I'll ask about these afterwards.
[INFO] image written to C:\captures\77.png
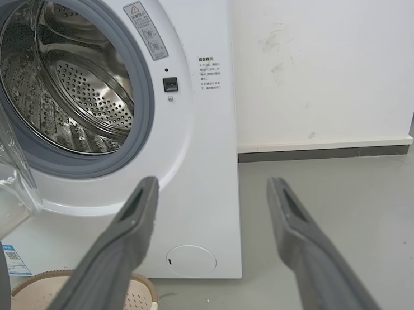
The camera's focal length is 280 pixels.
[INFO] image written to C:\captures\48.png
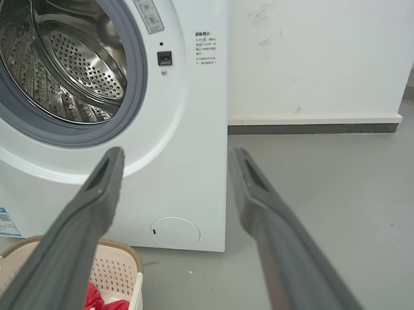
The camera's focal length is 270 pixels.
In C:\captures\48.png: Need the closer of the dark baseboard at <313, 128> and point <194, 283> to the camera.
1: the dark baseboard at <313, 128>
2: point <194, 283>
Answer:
2
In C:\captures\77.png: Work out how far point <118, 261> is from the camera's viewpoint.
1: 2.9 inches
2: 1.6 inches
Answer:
1
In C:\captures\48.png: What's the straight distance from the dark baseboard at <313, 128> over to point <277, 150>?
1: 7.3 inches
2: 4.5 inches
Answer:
1
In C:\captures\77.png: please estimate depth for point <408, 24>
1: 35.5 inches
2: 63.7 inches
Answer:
1
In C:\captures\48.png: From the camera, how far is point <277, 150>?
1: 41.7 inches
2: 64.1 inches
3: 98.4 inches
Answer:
1
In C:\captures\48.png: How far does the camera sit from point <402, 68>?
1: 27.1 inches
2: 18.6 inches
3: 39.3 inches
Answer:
3
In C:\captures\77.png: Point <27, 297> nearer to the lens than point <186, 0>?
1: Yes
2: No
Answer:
2
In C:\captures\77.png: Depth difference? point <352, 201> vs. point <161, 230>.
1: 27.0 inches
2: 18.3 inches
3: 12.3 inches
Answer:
3
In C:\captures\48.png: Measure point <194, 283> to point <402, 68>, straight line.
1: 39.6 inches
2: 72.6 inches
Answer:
1
